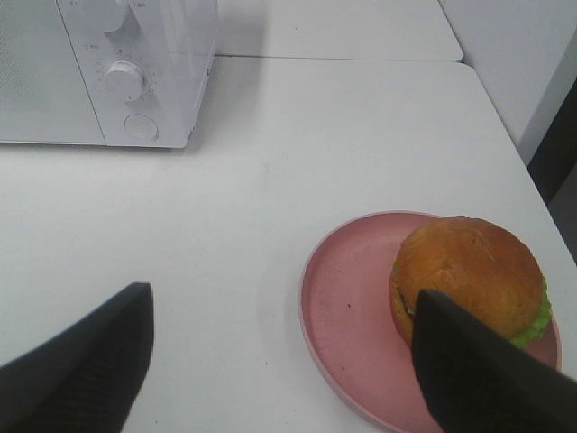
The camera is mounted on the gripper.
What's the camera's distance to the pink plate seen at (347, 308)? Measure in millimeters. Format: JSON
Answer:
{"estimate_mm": 388}
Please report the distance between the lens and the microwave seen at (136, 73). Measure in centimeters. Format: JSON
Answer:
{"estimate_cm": 45}
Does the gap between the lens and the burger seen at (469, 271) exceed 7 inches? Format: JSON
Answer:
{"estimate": true}
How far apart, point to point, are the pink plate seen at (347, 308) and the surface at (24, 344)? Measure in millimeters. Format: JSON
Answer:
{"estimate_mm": 268}
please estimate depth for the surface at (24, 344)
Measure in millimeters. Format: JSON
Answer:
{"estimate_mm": 371}
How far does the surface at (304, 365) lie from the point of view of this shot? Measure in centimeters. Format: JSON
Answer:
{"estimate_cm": 36}
